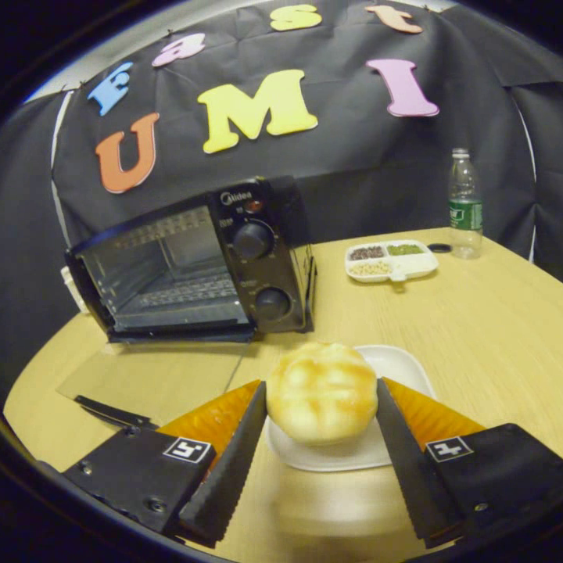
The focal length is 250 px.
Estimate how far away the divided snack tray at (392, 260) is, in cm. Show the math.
True size ≈ 17.3 cm
Opposite edges: (344, 264), (437, 258)
Apparent size = √((437 - 344)² + (264 - 258)²) = 93 px
Distance from the camera = focal length × true size / apparent size = 250 × 17.3 / 93 = 46.5 cm
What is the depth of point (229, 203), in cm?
21.9
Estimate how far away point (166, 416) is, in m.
0.205
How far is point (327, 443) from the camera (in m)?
0.109
